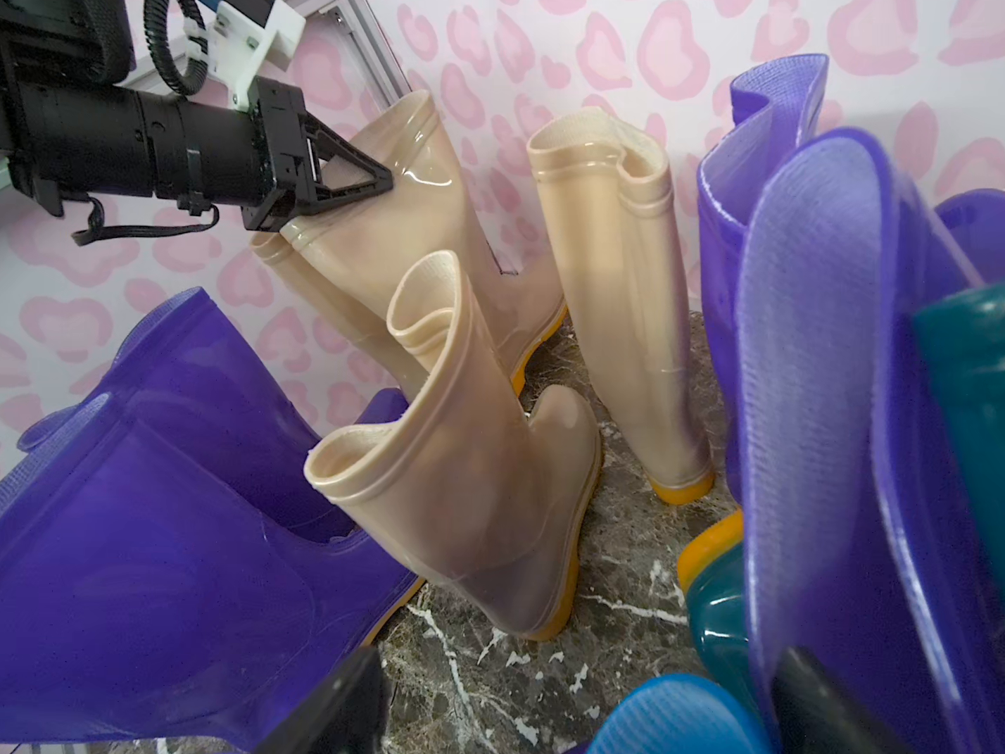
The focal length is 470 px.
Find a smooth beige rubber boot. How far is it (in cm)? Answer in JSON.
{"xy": [600, 167], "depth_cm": 30.3}
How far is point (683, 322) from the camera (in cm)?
28.6
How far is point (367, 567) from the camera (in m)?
0.423
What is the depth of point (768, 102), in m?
0.245
